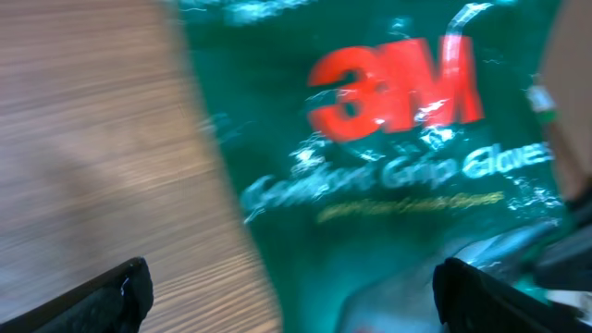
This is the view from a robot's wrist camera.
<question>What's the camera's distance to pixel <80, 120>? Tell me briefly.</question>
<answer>Pixel <80, 120> sits 39.2 cm from the camera.</answer>
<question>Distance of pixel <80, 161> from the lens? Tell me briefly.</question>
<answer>Looking through the camera, pixel <80, 161> is about 37.8 cm away.</answer>
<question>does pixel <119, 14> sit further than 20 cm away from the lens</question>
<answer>yes</answer>
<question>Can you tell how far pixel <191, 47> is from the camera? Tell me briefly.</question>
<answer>Pixel <191, 47> appears at a camera distance of 47.1 cm.</answer>
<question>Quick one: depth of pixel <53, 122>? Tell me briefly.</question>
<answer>The picture puts pixel <53, 122> at a depth of 38.1 cm.</answer>
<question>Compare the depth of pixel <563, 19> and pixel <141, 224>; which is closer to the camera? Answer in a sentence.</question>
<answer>Of pixel <563, 19> and pixel <141, 224>, the camera is closer to pixel <141, 224>.</answer>
